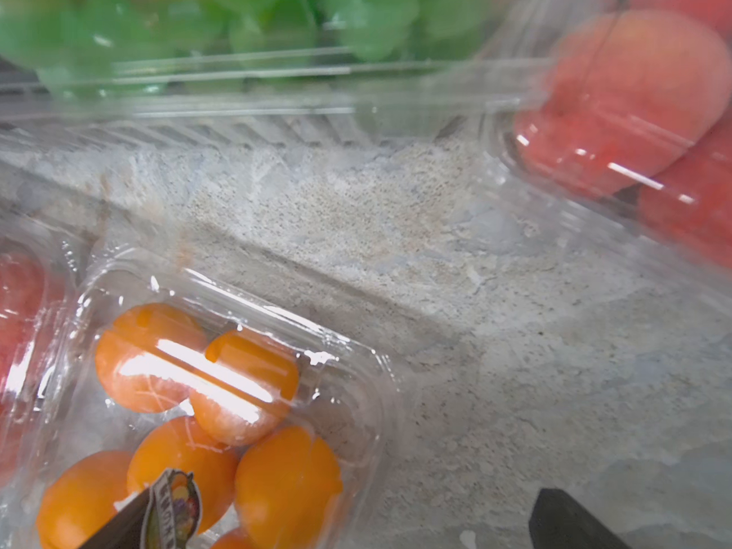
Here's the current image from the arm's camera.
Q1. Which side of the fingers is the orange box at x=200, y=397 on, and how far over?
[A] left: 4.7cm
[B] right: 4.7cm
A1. A

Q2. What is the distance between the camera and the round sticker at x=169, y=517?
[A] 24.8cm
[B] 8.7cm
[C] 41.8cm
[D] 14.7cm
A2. B

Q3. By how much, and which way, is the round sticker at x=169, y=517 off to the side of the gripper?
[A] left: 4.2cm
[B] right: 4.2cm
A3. A

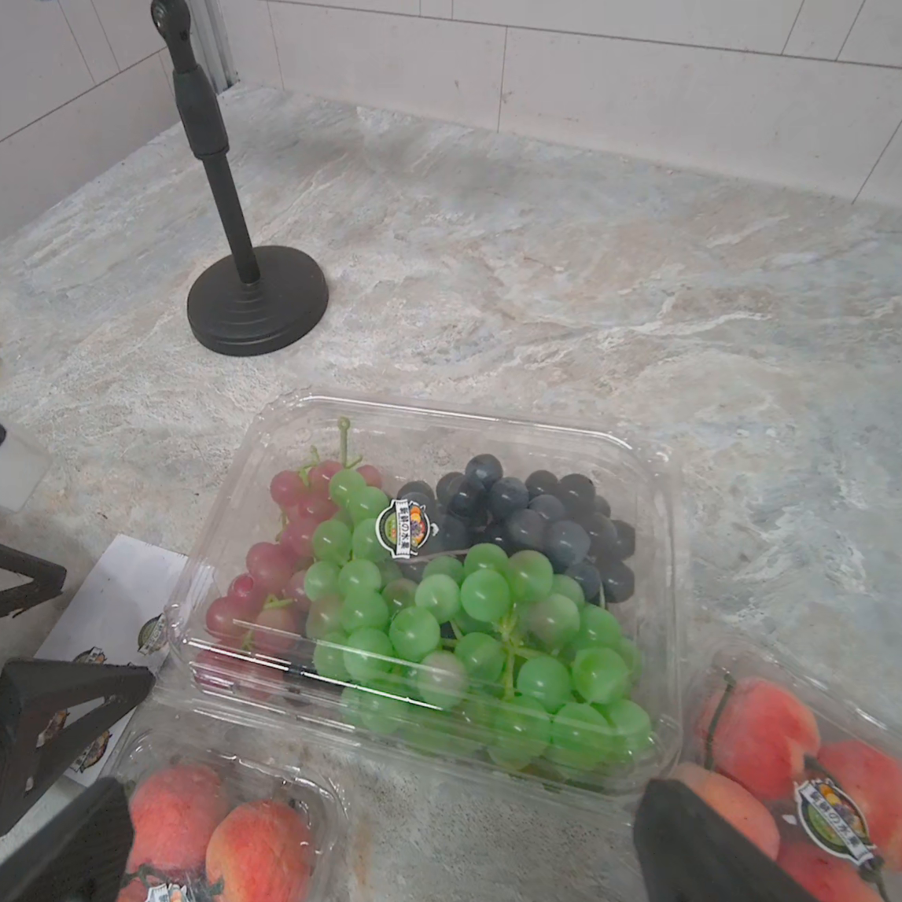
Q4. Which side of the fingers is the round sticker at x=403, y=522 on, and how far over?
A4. Right: 0.7cm

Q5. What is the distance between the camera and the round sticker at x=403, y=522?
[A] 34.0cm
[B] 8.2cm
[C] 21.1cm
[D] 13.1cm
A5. C

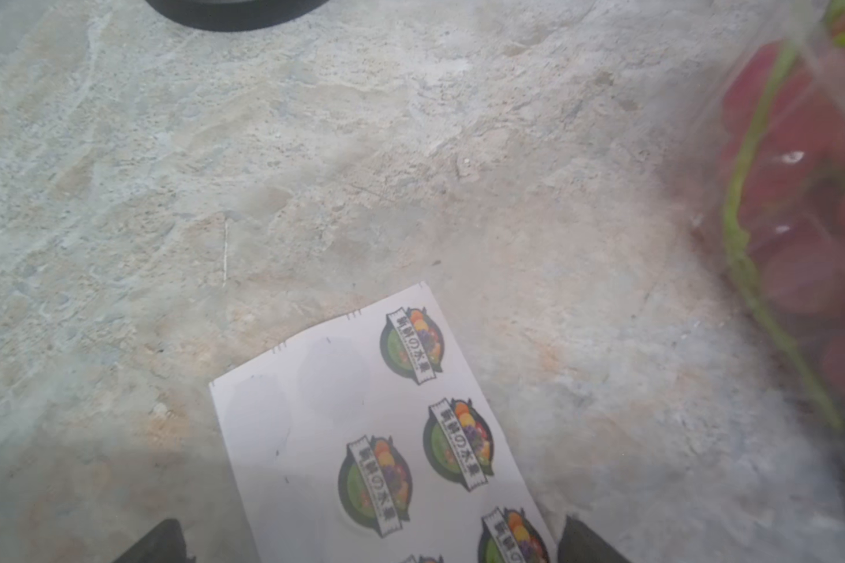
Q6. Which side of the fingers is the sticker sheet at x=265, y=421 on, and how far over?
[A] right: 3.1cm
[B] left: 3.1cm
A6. B

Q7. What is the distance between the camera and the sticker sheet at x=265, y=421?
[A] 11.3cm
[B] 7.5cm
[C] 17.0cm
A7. A

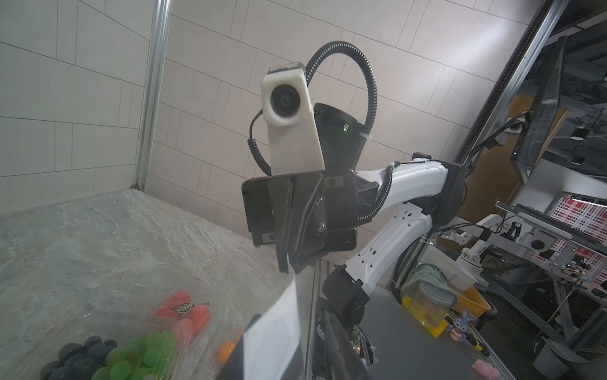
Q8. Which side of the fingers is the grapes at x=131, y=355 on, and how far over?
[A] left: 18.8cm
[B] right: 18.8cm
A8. A

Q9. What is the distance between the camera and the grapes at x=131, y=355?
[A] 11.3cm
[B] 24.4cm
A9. B

